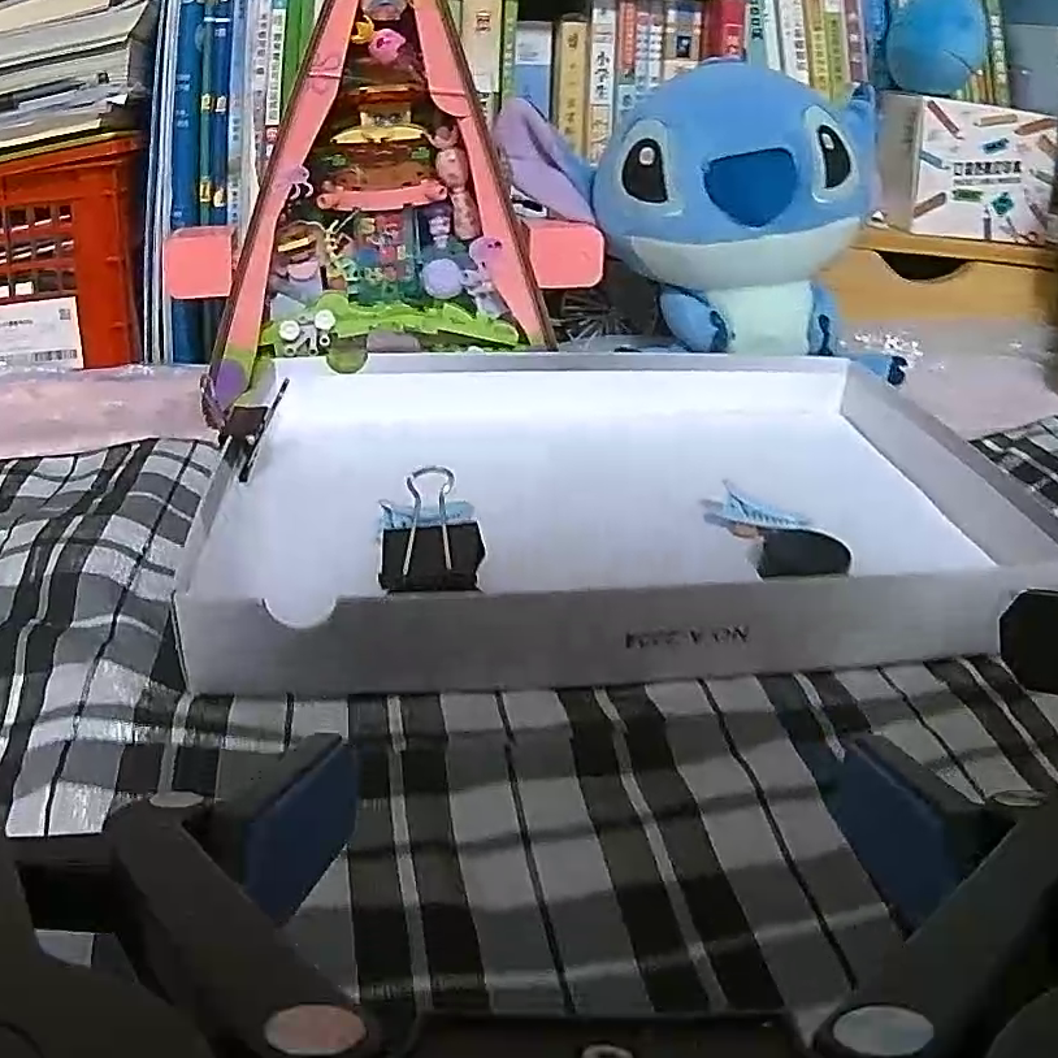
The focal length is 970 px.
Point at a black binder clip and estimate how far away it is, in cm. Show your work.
Pixel: (433, 549)
Edges: (382, 529), (478, 529)
Span in pixels = 478 - 382 = 96 px
True span ≈ 3.4 cm
Depth = focal length × true span / span in pixels = 970 × 3.4 / 96 = 34.4 cm
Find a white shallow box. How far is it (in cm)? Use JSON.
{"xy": [585, 467], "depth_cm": 42.1}
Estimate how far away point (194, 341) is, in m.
0.54
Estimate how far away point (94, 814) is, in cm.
21.1
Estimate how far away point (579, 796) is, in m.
0.24
